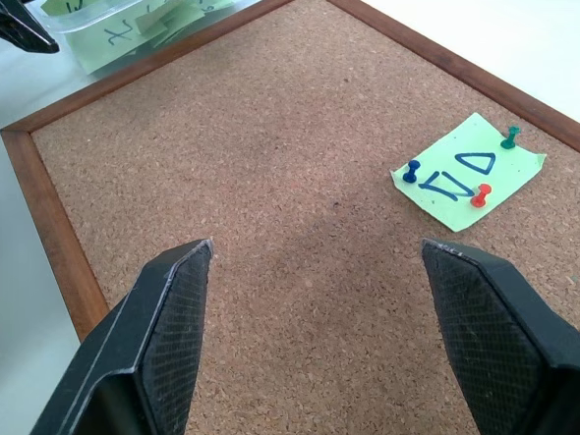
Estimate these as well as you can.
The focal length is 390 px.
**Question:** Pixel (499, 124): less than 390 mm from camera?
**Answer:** Yes.

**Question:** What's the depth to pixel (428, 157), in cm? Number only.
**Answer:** 22.8

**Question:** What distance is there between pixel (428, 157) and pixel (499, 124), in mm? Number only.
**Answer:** 54

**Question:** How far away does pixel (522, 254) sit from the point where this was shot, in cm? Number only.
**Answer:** 19.0

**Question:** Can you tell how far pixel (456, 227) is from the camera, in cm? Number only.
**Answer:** 20.1

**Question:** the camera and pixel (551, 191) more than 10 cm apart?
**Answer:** Yes.

